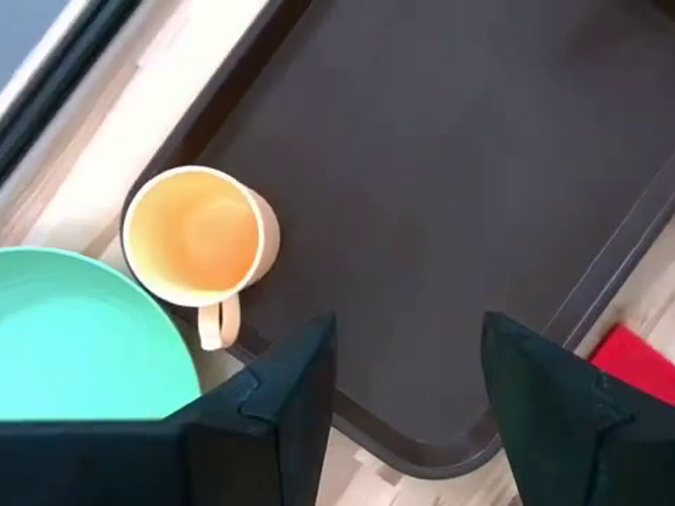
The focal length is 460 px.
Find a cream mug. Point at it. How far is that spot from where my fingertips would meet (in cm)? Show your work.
Where the fingertips would meet: pixel (416, 337), depth ~ 11.0 cm
Cream mug: pixel (197, 242), depth ~ 35.5 cm
Ahead = object depth - fingertip depth = 35.5 - 11.0 = 24.5 cm
Right of the fingertips ~ -14.8 cm
Down from the fingertips ~ -3.1 cm
Total distance = sqrt(ahead**2 + right**2 + down**2) = sqrt(24.5**2 + (-14.8)**2 + (-3.1)**2) = 28.8 cm
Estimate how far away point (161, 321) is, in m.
0.351
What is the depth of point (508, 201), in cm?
37.9
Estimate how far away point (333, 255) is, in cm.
37.5
